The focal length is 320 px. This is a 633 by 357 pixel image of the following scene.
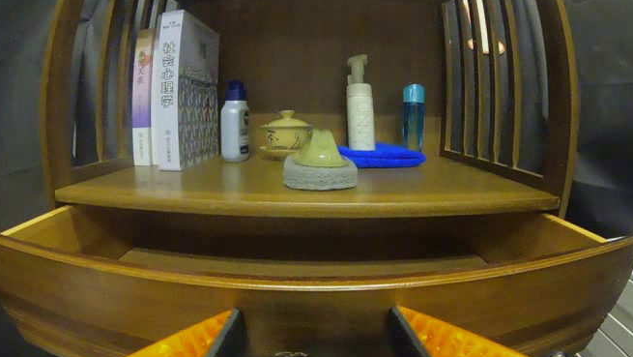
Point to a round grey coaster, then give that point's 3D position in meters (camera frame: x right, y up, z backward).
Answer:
(319, 178), at (0.003, 0.000, -0.309)

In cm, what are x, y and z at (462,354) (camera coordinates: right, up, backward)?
(5.5, -7.5, -9.1)

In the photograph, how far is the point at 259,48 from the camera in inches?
21.95

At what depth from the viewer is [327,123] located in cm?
59.2

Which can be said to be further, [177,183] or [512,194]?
[177,183]

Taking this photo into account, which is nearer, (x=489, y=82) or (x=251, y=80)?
(x=489, y=82)

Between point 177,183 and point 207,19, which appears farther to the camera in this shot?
point 207,19

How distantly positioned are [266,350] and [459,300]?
0.357ft

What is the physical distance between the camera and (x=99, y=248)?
31.2cm

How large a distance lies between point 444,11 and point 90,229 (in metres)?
0.721

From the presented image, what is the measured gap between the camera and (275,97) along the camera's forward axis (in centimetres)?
57.9

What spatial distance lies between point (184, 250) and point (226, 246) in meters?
0.061

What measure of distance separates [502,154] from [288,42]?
0.440 metres

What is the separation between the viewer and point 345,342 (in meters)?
0.147

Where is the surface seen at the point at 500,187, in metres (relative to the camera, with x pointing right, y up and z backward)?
(0.209, -0.011, -0.318)

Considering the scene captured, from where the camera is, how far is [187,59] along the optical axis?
38.5 centimetres

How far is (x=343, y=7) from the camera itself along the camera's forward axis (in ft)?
1.766

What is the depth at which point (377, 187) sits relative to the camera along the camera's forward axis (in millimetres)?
323
